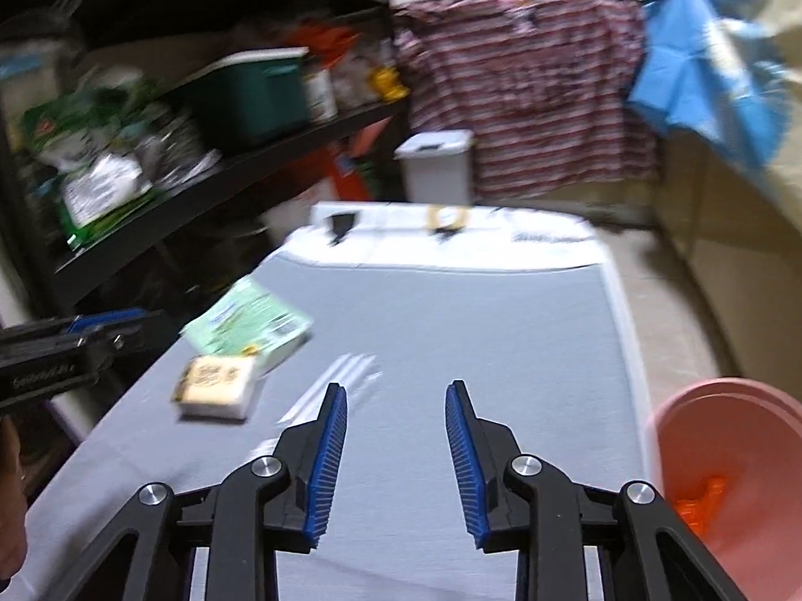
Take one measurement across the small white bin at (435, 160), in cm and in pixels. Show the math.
True span: about 19.6 cm
Edge pixels: (401, 166), (470, 167)
Span in pixels = sqrt((470 - 401)^2 + (167 - 166)^2) = 69 px
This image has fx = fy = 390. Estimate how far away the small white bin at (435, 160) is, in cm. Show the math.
Distance from the camera = focal length * true span / span in pixels = 390 * 19.6 / 69 = 110.8 cm
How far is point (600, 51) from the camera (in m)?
0.844
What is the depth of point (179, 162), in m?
0.469
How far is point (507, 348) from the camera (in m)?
0.327
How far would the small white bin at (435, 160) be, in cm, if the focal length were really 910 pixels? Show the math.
Distance from the camera = focal length * true span / span in pixels = 910 * 19.6 / 69 = 258.5 cm
